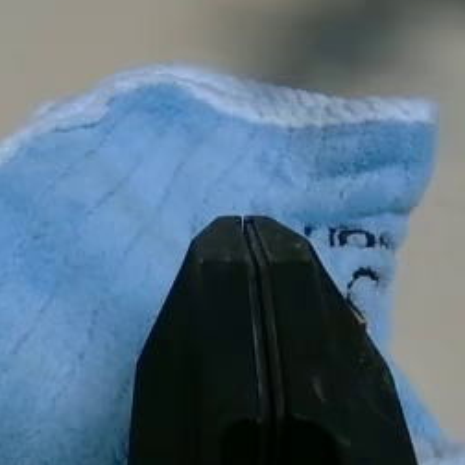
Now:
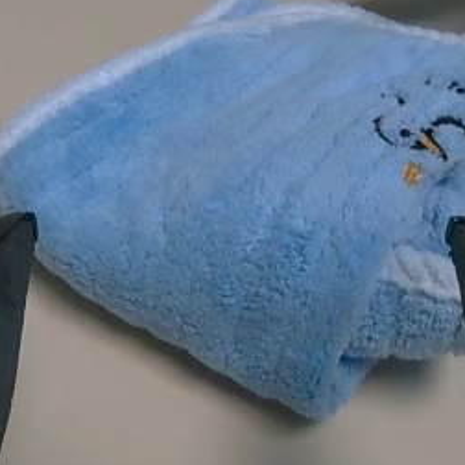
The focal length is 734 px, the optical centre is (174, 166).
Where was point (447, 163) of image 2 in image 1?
moved
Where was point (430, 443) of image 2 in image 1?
out of view
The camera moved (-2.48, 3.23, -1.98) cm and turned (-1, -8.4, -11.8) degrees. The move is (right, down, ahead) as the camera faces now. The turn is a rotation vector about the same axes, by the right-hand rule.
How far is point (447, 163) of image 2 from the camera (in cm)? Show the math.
Same point in image 1: it moved, so can't triangulate
Depth: about 18.0 cm
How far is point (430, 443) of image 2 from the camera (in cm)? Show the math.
Same point in image 1: out of view, so can't triangulate
Depth: about 18.8 cm
